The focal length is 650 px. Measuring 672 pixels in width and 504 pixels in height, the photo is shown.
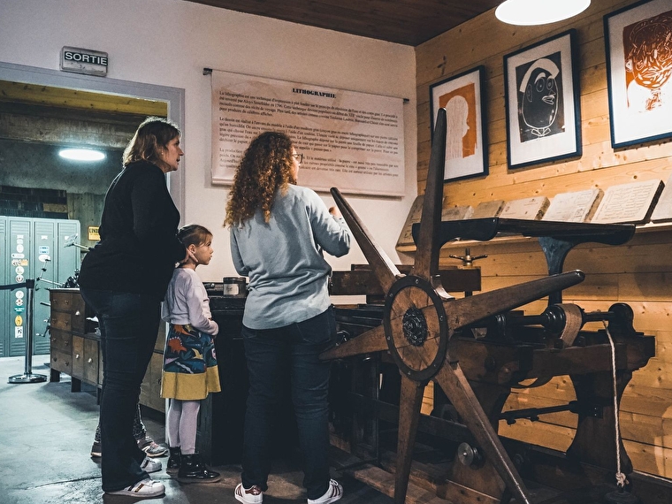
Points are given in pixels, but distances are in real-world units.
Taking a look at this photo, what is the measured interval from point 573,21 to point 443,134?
6.99ft

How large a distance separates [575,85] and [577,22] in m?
0.34

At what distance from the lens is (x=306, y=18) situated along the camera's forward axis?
4.17 metres

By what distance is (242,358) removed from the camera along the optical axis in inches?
129

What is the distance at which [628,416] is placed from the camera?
3254mm

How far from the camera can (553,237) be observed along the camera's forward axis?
93.9 inches

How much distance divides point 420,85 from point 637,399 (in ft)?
8.38

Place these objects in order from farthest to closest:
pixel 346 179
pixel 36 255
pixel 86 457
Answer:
1. pixel 36 255
2. pixel 346 179
3. pixel 86 457

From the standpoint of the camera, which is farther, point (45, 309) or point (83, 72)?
point (45, 309)

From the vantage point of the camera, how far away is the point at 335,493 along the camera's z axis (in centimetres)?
255

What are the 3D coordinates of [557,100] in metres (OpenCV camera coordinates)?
(1.22, -0.84, 3.62)

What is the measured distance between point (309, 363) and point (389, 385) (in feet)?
3.94

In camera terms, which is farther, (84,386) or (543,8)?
(84,386)

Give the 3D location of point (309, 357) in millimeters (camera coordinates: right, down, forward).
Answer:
(-99, 399, 2449)

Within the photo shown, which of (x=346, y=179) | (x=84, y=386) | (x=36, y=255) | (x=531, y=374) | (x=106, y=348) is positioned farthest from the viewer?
(x=36, y=255)

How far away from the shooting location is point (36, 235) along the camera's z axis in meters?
8.38

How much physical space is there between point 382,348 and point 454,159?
2.43 meters

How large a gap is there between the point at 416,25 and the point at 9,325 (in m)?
6.40

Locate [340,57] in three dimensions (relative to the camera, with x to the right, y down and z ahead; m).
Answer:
(0.03, -1.31, 4.40)

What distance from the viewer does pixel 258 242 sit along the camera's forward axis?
248cm

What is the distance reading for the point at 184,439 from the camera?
2.91 metres

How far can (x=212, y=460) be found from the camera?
10.3 feet
